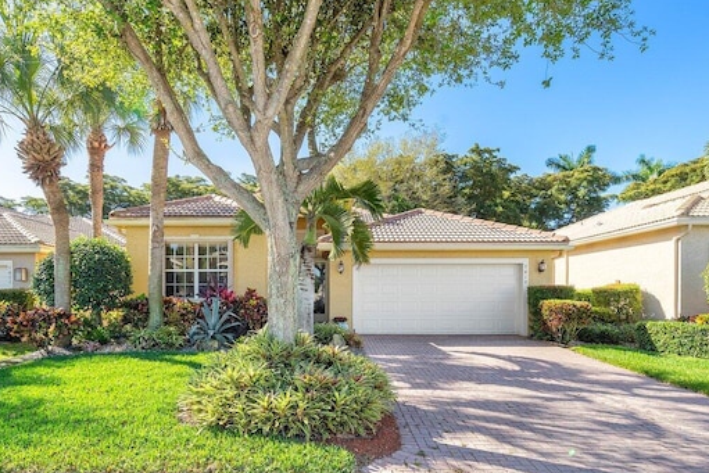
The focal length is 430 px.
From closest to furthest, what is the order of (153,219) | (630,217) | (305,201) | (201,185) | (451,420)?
(451,420) → (305,201) → (153,219) → (630,217) → (201,185)

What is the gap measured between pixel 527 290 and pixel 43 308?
13384 mm

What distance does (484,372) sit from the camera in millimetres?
8953

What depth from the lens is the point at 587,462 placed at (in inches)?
188

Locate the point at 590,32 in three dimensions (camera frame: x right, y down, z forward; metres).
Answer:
(4.08, -3.53, 7.67)

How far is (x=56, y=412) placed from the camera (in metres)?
5.38

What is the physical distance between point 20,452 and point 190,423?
170 cm

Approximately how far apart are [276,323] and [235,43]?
4460mm

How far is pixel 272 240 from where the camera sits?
6.28m

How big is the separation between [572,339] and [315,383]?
32.3ft

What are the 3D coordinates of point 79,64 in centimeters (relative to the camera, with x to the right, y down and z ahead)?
(-573, -357, 869)

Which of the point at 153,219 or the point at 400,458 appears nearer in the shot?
the point at 400,458

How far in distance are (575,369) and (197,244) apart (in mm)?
10803

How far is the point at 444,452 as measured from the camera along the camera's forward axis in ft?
16.1

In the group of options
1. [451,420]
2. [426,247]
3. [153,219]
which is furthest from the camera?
[426,247]

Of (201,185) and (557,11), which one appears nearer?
(557,11)

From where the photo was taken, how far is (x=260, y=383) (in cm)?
527

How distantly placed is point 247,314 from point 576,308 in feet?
29.7

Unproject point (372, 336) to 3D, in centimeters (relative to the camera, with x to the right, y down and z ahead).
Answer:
(54, 313, 1331)

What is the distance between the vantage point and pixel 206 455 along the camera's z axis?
4284mm

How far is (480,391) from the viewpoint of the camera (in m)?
7.51

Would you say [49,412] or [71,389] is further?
[71,389]

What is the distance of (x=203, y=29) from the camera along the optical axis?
5.77 m
